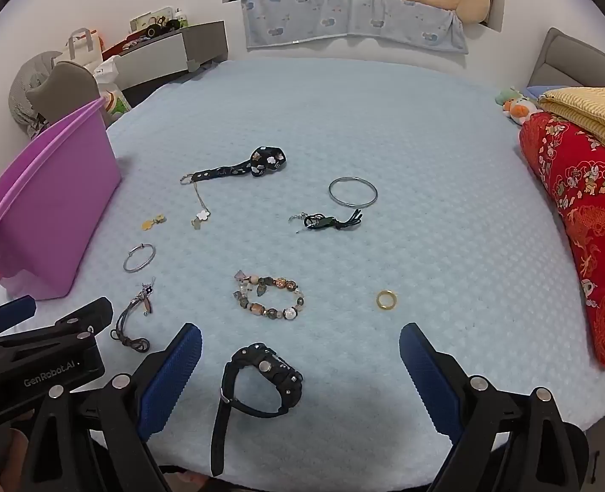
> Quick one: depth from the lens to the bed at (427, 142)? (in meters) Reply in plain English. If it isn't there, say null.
The camera's distance to the bed at (427, 142) comes out to 0.491 meters.
